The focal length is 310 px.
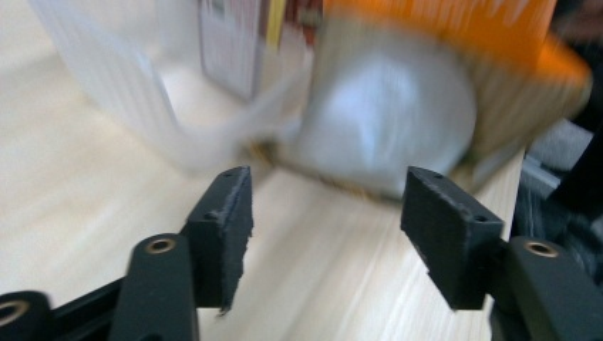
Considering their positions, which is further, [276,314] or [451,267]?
[276,314]

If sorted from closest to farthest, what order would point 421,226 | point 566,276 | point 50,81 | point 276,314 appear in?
1. point 566,276
2. point 421,226
3. point 276,314
4. point 50,81

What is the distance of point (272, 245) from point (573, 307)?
15.9cm

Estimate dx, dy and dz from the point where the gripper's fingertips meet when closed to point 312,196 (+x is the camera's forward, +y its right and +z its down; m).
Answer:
(0.108, -0.002, 0.011)

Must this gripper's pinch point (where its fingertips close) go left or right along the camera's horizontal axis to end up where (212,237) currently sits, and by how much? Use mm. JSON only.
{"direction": "left", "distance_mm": 30}

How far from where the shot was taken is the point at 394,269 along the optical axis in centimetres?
20.2

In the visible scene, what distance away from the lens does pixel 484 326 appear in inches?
7.56

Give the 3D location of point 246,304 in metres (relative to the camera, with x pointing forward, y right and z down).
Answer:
(0.172, -0.031, 0.075)

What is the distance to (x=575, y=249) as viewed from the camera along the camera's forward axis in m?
0.28

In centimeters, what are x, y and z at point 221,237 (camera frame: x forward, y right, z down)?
(7.1, -1.9, 1.5)

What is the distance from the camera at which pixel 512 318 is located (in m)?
0.07

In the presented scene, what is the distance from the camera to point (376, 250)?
0.681ft

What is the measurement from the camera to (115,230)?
18.0cm

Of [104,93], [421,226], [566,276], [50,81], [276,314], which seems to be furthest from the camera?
[50,81]

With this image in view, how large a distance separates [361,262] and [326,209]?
4.3 centimetres

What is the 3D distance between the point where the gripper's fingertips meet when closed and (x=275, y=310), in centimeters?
9.6

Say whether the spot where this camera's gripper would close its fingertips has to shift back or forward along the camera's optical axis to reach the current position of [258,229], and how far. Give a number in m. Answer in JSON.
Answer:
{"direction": "forward", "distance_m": 0.085}

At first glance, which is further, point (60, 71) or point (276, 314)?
point (60, 71)

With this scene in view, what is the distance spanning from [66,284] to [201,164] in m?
0.10

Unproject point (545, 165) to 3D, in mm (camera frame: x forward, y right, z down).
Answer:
(1357, 1081, -24)

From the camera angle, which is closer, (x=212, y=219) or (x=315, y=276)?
(x=212, y=219)

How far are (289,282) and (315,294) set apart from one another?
0.66 inches

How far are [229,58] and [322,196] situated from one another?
0.413 ft

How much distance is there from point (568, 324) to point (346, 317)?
145mm

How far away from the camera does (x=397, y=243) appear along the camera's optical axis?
0.21 m

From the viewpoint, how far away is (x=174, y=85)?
0.832ft

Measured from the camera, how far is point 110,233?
7.02 inches
